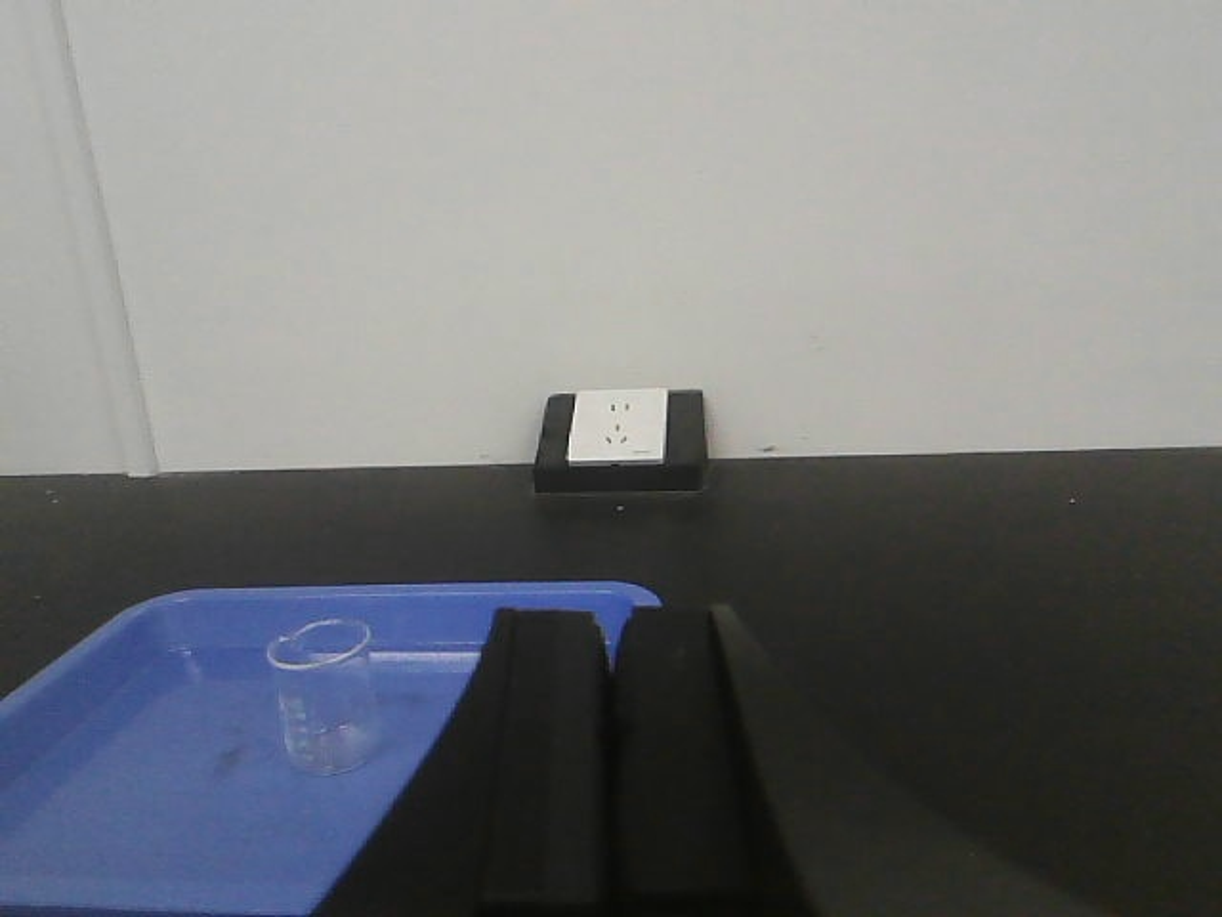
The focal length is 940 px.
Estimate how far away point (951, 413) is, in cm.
84.7
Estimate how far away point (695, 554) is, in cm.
66.8
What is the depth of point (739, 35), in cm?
79.0
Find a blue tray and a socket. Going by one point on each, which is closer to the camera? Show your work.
Blue tray: at (155, 797), depth: about 44.1 cm
Socket: at (617, 428), depth: about 83.6 cm
Compare the depths: 44.1 < 83.6
Closer to the camera: blue tray
